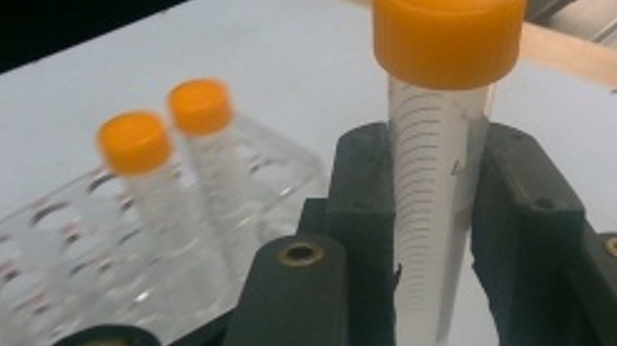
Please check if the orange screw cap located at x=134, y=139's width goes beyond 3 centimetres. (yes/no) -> no
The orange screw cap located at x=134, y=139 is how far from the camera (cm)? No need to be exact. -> 17 centimetres
